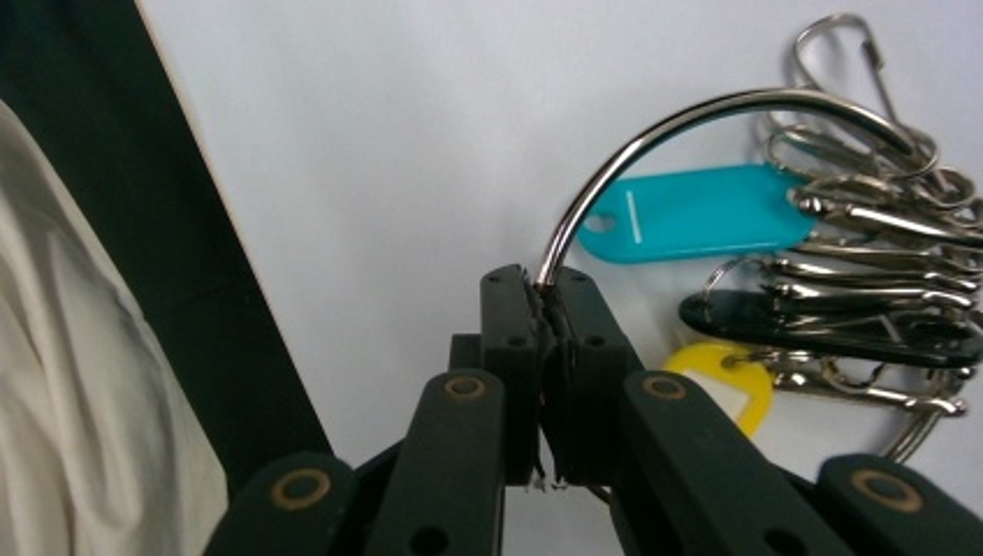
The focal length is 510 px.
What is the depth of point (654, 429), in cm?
6.2
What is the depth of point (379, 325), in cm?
12.6
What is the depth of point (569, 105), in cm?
11.7
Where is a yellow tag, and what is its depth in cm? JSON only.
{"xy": [736, 385], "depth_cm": 9.8}
